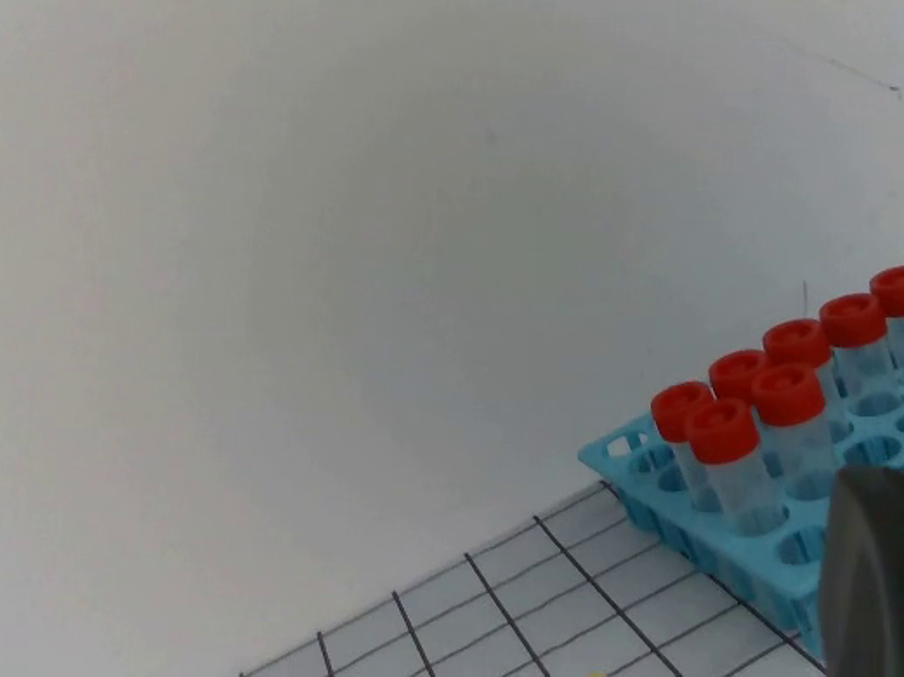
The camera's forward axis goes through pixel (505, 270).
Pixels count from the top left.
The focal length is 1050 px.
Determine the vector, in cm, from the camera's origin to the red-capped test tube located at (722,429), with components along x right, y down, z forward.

(9.3, 6.8, 45.3)

